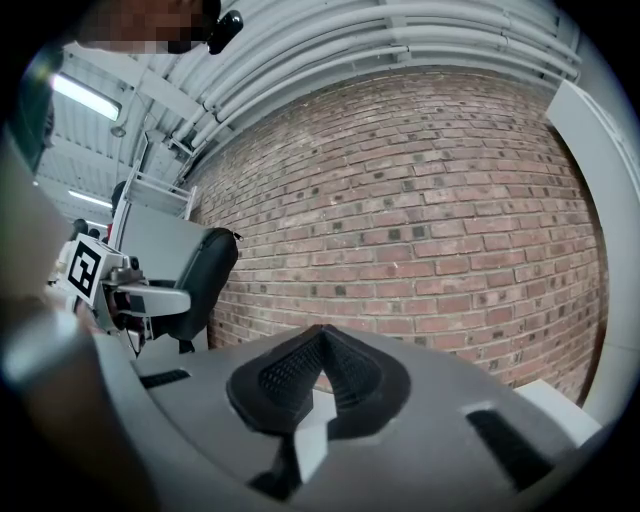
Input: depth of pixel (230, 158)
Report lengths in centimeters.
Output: Close to 108.2cm.
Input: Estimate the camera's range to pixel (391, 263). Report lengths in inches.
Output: Depth: 18.3in.
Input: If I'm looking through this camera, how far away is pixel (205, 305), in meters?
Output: About 0.163m from the camera.
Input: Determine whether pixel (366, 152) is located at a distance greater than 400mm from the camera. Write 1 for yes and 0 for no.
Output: 1
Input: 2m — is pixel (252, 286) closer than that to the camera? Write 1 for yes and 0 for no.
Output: 1
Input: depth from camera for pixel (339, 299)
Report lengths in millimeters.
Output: It's roughly 515mm from the lens.
